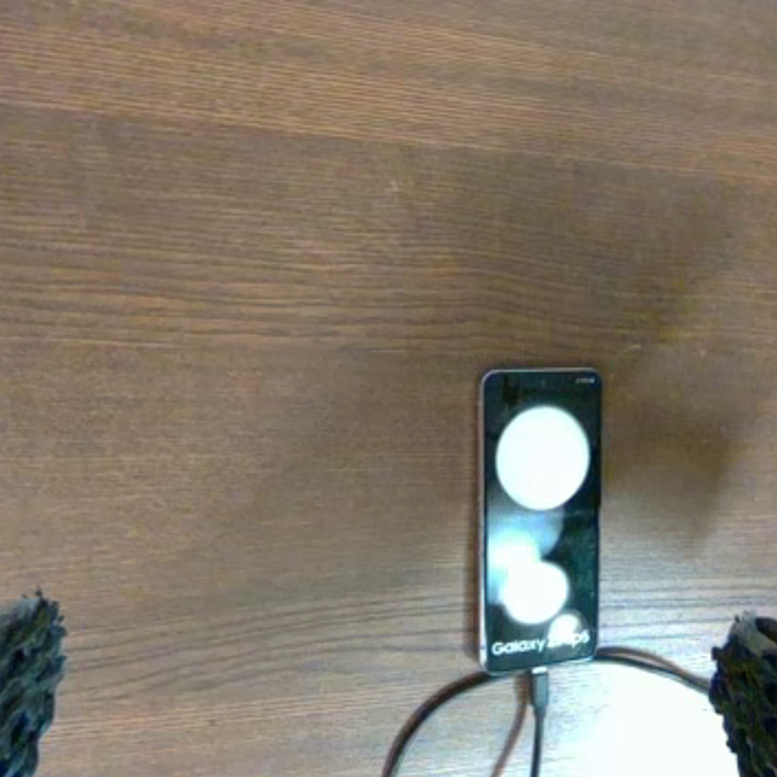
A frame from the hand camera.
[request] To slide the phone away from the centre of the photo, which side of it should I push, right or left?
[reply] left
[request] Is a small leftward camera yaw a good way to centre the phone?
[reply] no
